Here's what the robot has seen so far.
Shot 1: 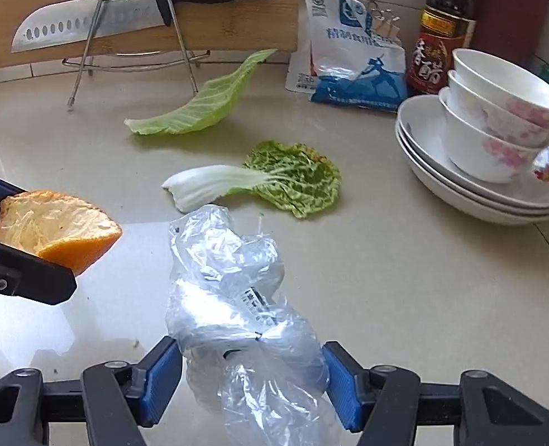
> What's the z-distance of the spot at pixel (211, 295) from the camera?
about 0.126 metres
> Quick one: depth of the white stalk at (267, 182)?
about 0.328 metres
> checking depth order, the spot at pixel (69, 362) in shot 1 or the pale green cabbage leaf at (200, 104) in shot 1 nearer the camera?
the spot at pixel (69, 362) in shot 1
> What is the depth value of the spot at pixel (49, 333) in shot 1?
about 0.214 metres
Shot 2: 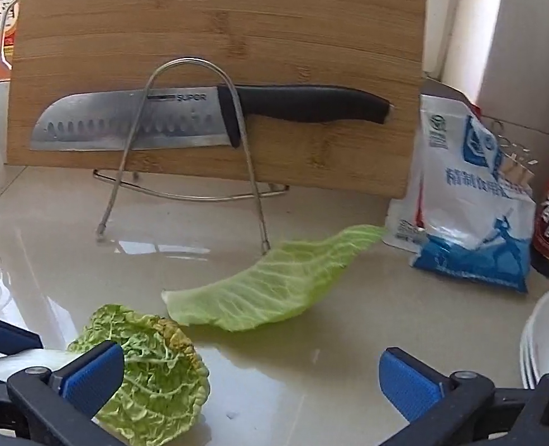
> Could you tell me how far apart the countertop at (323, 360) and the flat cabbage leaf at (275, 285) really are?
about 0.063 metres
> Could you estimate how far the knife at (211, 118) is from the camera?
about 0.310 metres
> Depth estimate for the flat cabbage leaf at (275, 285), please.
about 0.292 metres
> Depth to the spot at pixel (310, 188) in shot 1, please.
about 0.327 metres
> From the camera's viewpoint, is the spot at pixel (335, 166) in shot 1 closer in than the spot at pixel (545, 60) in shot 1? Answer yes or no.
yes
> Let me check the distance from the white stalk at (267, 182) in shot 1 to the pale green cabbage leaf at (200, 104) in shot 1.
about 0.119 metres
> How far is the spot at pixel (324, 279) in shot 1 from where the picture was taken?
about 0.269 metres
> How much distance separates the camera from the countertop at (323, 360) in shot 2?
about 0.263 metres
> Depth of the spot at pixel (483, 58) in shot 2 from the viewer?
about 0.363 metres
